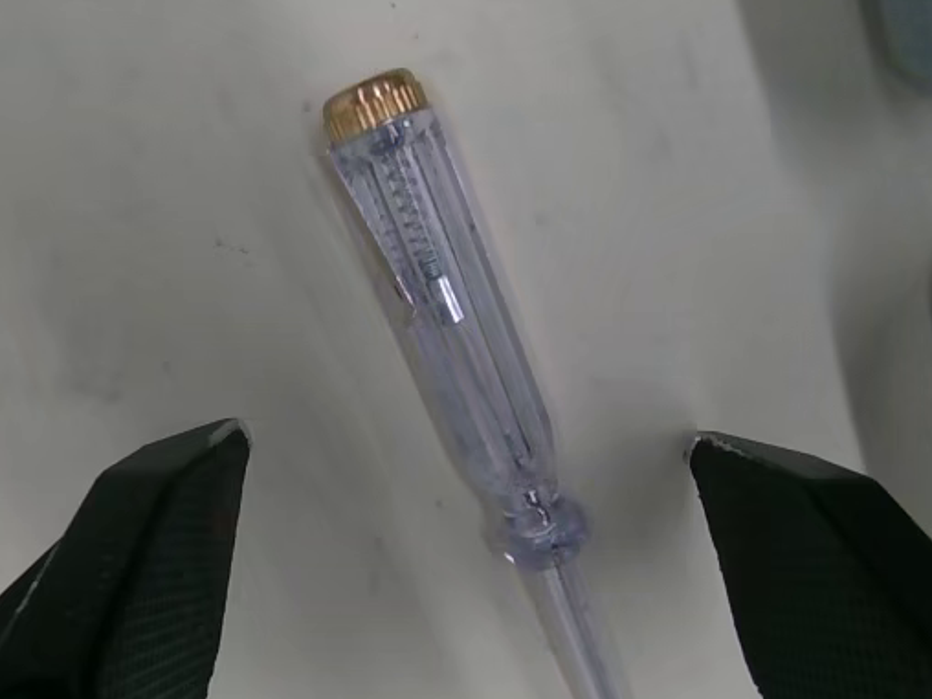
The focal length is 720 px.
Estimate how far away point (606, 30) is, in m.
0.085
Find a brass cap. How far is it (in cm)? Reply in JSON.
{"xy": [388, 96], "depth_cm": 8.7}
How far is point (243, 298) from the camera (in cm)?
9.4
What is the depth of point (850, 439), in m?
0.099
